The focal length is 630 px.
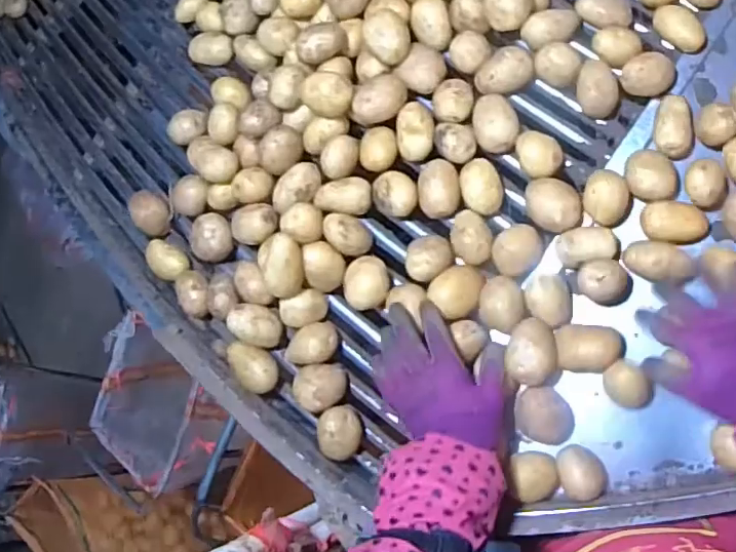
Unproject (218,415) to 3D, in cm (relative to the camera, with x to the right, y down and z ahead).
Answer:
(-24.6, 21.9, 96.8)

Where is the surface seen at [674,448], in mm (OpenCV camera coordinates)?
(299, 188, 578)

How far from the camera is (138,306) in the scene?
0.742m

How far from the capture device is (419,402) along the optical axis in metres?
0.599

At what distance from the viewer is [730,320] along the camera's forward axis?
19.37 inches

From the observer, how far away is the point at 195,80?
82.1 centimetres

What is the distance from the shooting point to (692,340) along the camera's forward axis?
1.674 ft

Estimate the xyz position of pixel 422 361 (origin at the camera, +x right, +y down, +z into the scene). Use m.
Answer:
(0.050, 0.081, 0.602)

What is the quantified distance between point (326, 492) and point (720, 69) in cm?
63.0

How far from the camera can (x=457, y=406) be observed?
582 mm

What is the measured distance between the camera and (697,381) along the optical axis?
50.5 cm

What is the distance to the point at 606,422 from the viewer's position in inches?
23.58

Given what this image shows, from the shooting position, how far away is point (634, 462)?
58.6 cm
